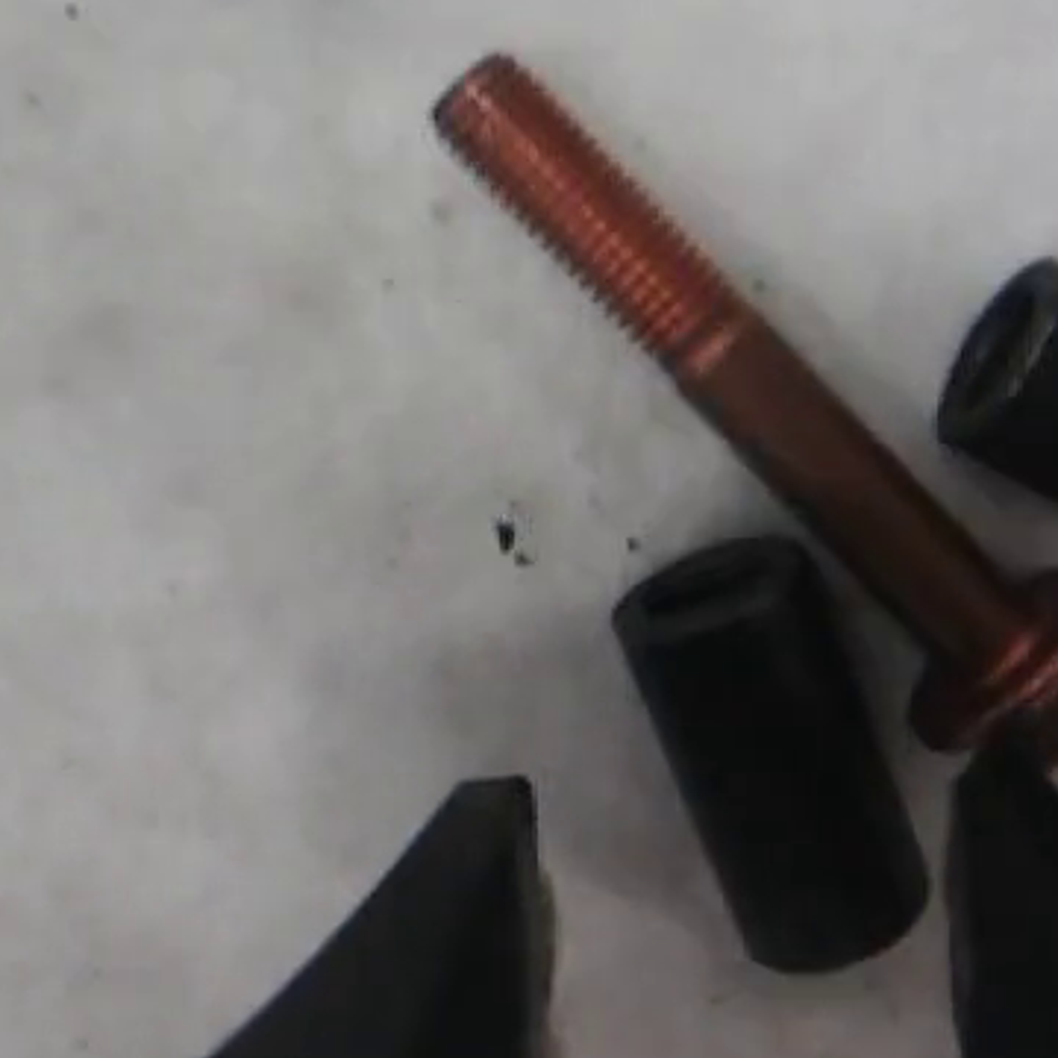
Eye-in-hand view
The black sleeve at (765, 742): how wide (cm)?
1.6 cm.
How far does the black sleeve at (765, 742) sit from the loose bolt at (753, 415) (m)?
0.024 m.
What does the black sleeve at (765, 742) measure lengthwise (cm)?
3.4 cm.
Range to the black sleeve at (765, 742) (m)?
0.107 m.
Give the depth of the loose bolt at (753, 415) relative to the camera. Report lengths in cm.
10.6 cm.
